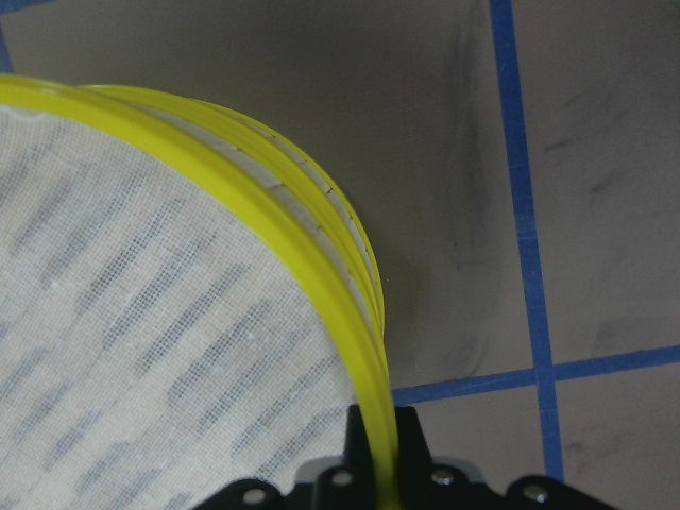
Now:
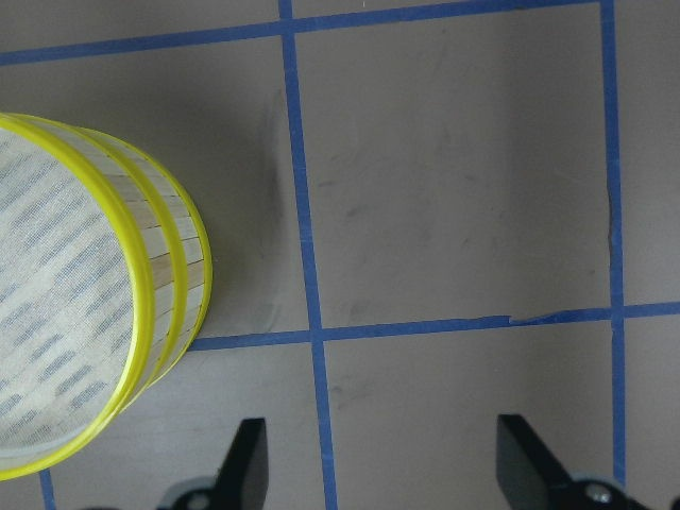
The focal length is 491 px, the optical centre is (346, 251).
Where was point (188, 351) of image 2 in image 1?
hidden
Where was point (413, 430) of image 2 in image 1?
out of view
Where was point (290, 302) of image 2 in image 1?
[504, 330]
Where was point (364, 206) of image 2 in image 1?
[621, 174]
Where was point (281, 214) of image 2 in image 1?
[485, 199]
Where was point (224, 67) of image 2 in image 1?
out of view
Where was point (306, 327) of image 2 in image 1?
[529, 365]
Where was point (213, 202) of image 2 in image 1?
[377, 192]
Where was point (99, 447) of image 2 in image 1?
out of view
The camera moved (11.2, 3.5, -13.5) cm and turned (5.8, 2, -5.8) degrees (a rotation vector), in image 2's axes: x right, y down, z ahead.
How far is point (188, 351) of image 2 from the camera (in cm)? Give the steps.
In image 1: hidden, so can't triangulate
Estimated depth ≈ 39.7 cm
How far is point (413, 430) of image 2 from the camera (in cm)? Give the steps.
In image 1: out of view, so can't triangulate
Estimated depth ≈ 39.9 cm
